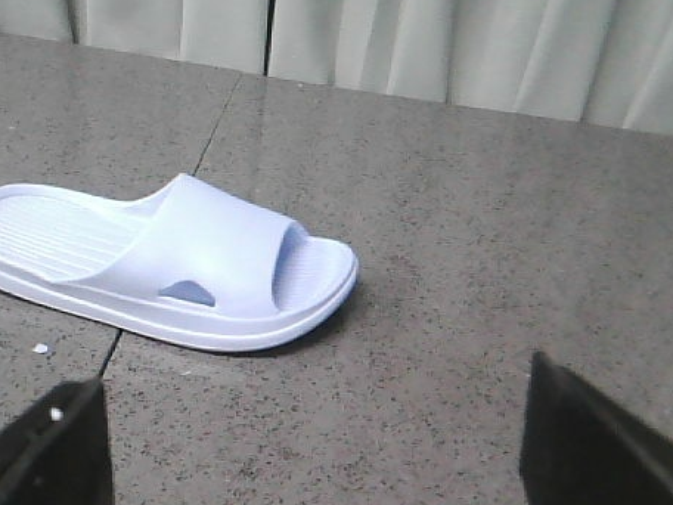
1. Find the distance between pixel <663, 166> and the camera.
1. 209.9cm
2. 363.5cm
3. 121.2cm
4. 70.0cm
4
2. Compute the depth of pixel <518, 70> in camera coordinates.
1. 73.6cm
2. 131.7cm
1
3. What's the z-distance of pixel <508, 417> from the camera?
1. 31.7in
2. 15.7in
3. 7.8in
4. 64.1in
2
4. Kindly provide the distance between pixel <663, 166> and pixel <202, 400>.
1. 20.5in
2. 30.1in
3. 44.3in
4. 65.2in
1
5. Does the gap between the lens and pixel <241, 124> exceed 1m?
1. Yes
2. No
2
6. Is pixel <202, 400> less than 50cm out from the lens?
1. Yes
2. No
1
